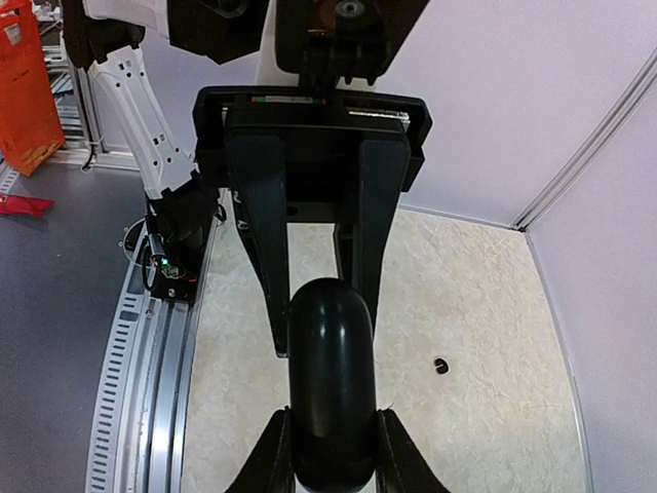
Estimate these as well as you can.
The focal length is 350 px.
- From the camera, how far is pixel (394, 300) in cm? Digits only.
= 58.4
- If you measured from the camera, how much farther would pixel (581, 31) be than pixel (419, 131) in cm? Digits only.
= 26.7
- How far is pixel (396, 50) from where the picture was taken in cm? Digits only.
= 8.8
